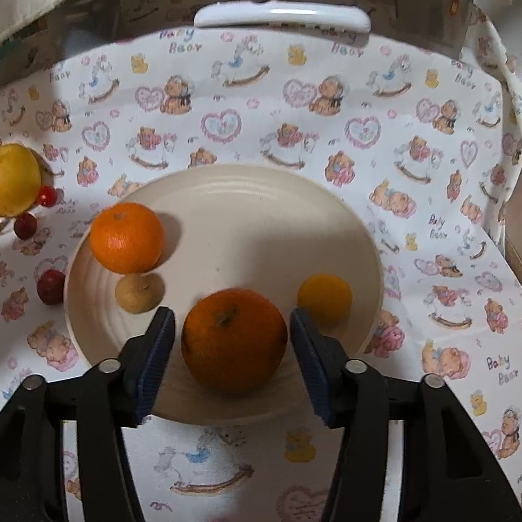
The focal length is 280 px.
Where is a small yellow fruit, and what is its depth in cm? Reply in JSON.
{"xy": [324, 294], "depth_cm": 13.8}
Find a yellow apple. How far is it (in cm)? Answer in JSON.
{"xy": [7, 178], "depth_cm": 21.1}
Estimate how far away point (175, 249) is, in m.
0.192
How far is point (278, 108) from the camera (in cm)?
21.7
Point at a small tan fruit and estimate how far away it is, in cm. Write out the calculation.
Position in the image: (139, 294)
Edge pixels: (138, 274), (140, 313)
Size in the image = √((140 − 138)² + (313 − 274)²) = 39 px
Physical size ≈ 2.3 cm
Distance = focal length × physical size / size in the image = 280 × 2.3 / 39 = 16.5 cm
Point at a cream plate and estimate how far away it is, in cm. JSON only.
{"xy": [261, 229], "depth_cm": 20.2}
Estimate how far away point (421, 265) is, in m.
0.207
